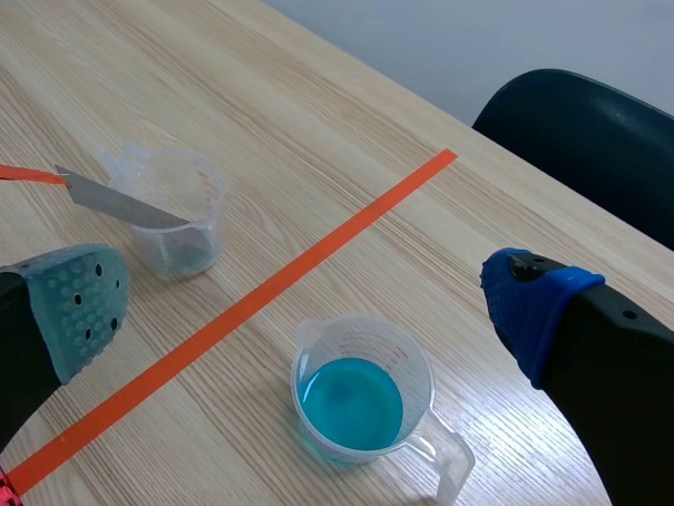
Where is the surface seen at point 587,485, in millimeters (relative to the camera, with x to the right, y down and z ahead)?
(197, 183, 334)

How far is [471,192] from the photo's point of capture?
512mm

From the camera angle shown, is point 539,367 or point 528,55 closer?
point 539,367

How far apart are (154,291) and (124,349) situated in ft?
0.191

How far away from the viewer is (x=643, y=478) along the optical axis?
0.069m

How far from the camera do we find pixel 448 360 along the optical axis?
386 mm

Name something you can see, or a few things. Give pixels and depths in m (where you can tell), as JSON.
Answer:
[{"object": "clear beaker", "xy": [186, 214]}, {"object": "grey metal strip", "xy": [123, 202], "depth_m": 0.342}]

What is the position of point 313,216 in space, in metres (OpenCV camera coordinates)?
(-0.025, -0.039, 0.469)

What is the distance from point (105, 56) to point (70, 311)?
64.2 centimetres

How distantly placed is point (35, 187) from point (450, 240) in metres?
0.444

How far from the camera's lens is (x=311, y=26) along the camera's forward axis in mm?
916

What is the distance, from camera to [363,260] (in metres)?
0.442

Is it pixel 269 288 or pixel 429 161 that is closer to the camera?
pixel 269 288

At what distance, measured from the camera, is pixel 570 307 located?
84mm

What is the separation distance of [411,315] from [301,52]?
1.459 ft

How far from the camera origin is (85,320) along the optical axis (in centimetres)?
9.6

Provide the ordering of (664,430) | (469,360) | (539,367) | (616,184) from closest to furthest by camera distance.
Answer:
1. (664,430)
2. (539,367)
3. (469,360)
4. (616,184)

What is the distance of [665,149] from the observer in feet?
1.633
